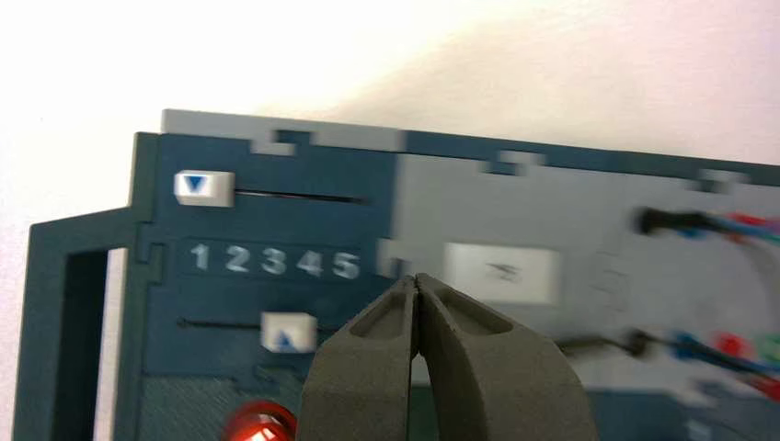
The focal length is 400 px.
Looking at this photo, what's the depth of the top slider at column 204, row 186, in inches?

6.0 in

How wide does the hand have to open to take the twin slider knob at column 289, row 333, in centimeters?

2.2 cm

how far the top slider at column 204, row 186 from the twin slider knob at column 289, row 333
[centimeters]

6.5 cm

